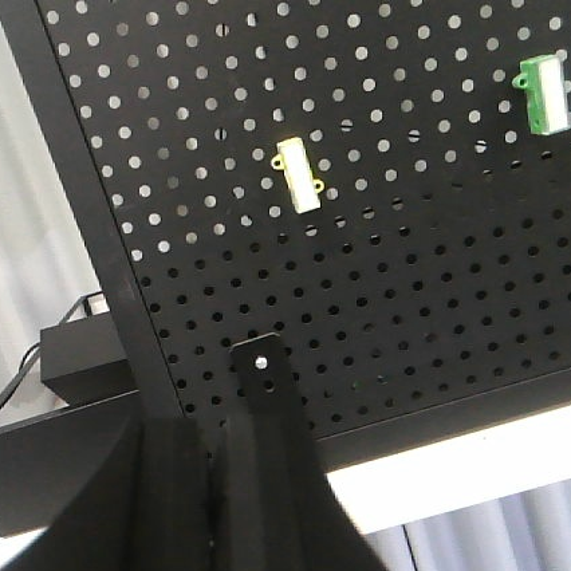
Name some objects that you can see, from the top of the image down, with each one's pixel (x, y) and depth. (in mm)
green plastic clip: [542, 78], 325 mm
white plastic clip: [291, 158], 340 mm

